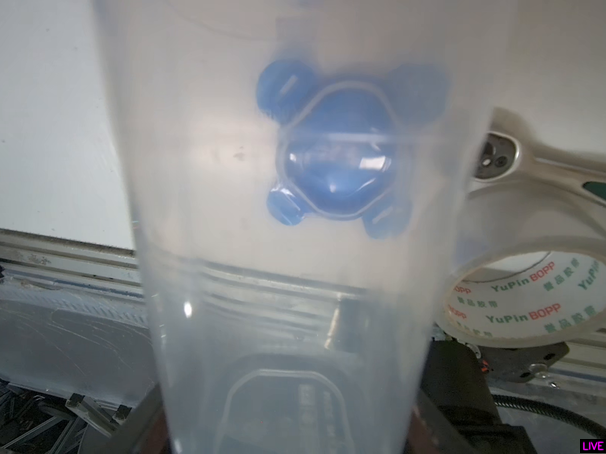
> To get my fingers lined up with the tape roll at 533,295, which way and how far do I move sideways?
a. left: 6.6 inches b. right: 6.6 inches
b.
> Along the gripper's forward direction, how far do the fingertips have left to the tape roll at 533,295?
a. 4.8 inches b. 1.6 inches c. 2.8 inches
c.
